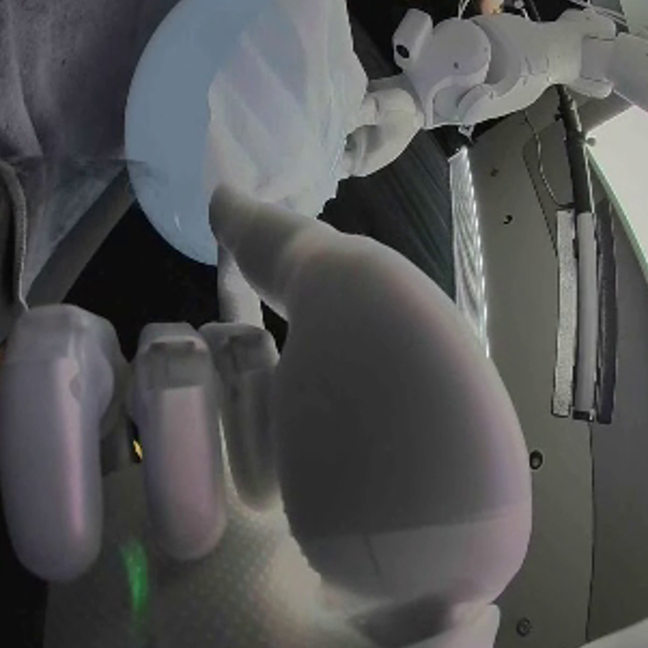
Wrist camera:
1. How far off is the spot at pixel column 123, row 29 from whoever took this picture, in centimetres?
10.8 centimetres
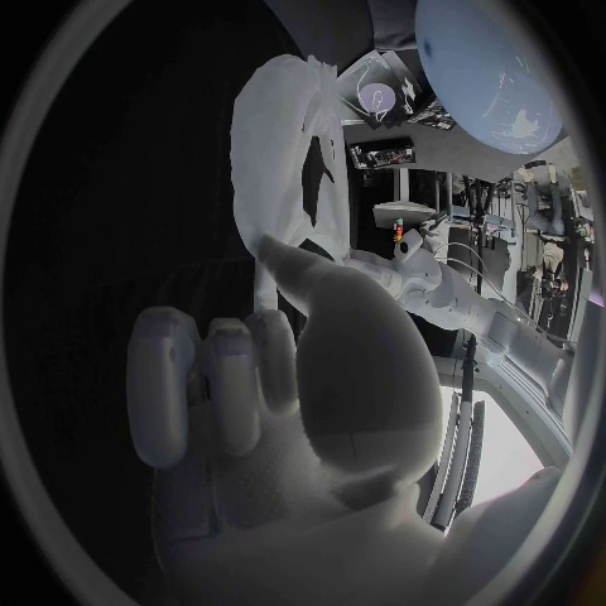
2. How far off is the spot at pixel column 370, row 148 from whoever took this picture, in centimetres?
40.4 centimetres
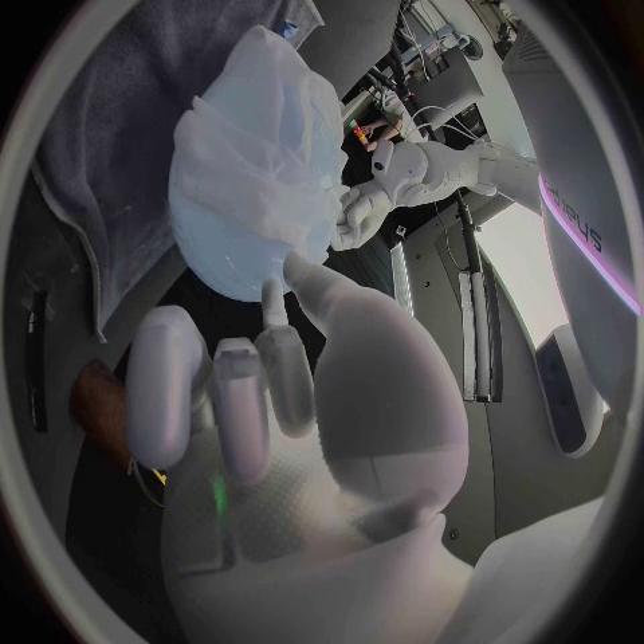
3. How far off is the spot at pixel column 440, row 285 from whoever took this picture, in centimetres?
176.3 centimetres
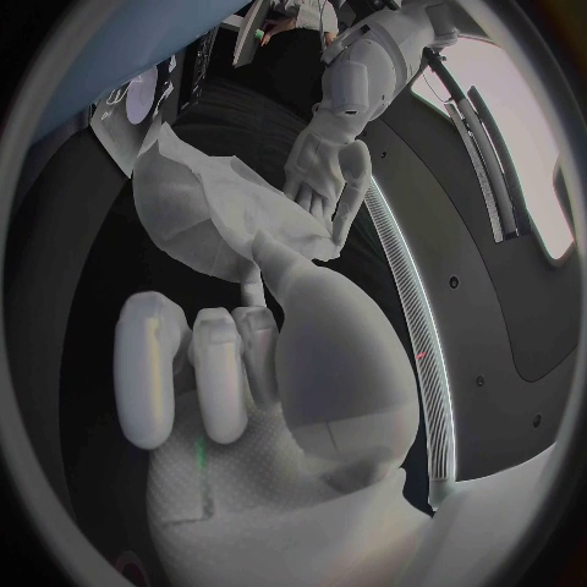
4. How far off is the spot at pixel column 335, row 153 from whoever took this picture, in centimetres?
17.1 centimetres
